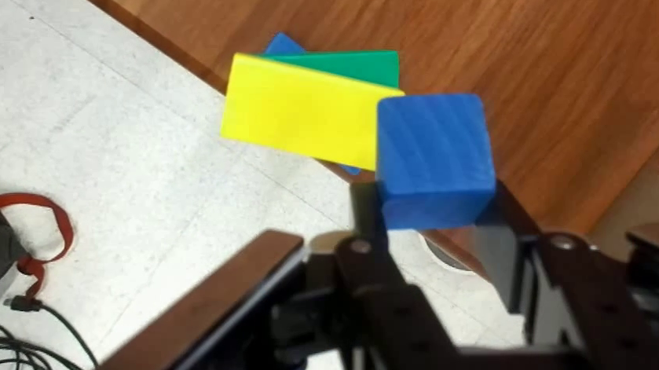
For this image, determine the depth of the green block at <363, 64>. (in cm) Reply in plain English.
Its depth is about 20.1 centimeters.

Tell me how wide the blue block at <436, 178> is. (in cm) Reply in plain English.
Roughly 3.2 centimeters.

How far off is the yellow block at <300, 110> from whoever took this picture? (in cm) Reply in plain English.
Depth: 19.0 centimeters.

